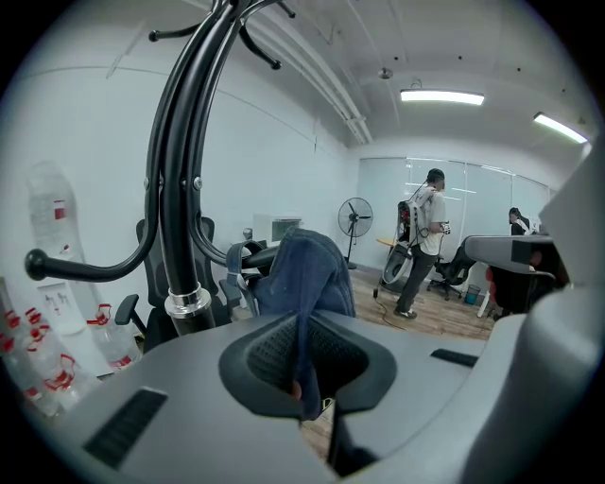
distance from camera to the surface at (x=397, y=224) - 1.552 m.
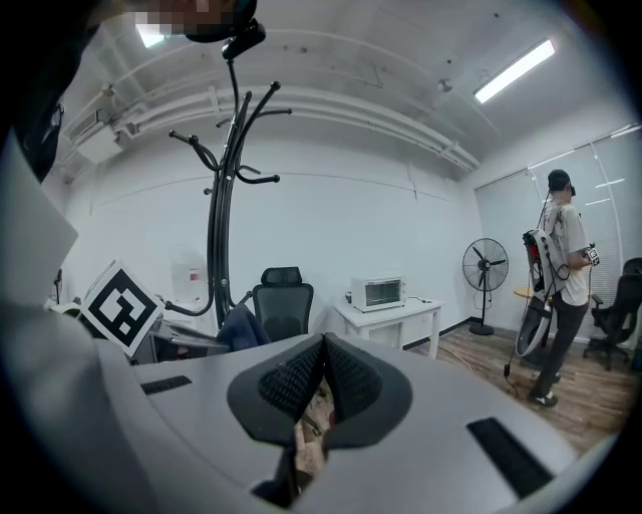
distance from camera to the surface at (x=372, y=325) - 1.057 m.
